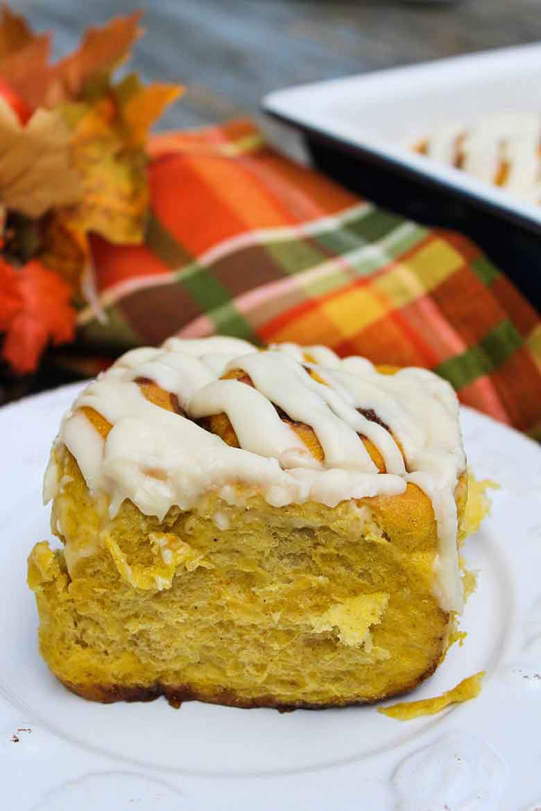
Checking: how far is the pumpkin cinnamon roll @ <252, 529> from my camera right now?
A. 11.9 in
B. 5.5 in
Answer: A
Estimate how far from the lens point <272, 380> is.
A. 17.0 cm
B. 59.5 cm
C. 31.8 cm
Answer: C
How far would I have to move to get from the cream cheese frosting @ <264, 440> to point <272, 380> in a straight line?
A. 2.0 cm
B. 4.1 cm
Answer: A
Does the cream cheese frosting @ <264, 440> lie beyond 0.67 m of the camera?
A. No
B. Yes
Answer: A
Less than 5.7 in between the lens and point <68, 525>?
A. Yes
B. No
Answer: B
